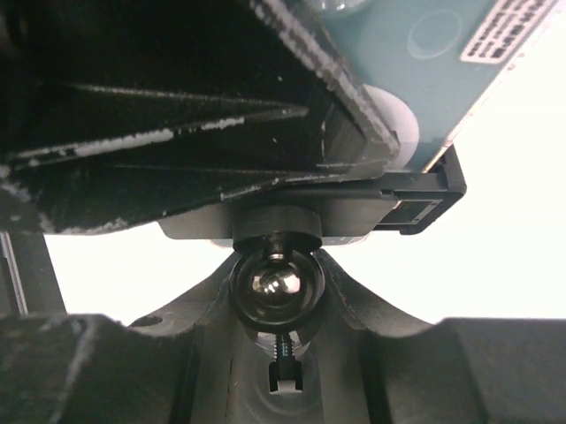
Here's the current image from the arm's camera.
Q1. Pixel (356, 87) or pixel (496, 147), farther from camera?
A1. pixel (496, 147)

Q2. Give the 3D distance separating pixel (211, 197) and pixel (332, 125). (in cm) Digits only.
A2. 3.0

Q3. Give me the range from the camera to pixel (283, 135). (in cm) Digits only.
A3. 7.2

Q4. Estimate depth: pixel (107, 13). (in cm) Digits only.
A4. 4.7

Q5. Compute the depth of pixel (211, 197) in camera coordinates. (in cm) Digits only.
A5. 7.7

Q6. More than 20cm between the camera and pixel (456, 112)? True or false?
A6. false

